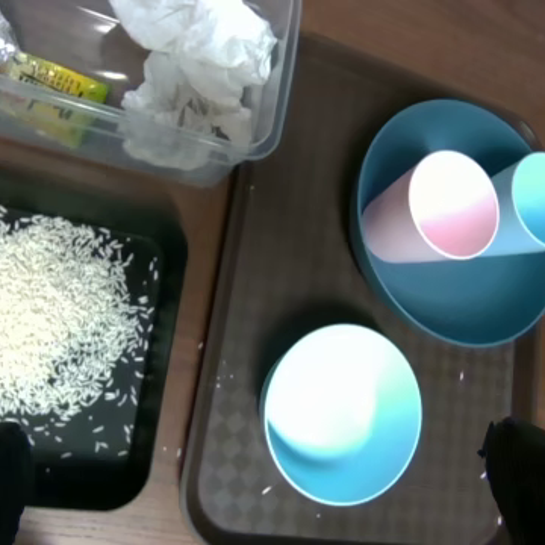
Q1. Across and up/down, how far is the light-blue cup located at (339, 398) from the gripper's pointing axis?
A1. 6.5 cm to the right / 17.8 cm down

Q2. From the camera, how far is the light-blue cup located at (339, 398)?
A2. 37.4 cm

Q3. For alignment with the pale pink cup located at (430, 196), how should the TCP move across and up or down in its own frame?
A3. 13.3 cm to the right / 3.9 cm down

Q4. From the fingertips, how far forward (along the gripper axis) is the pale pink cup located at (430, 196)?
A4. 28.9 cm

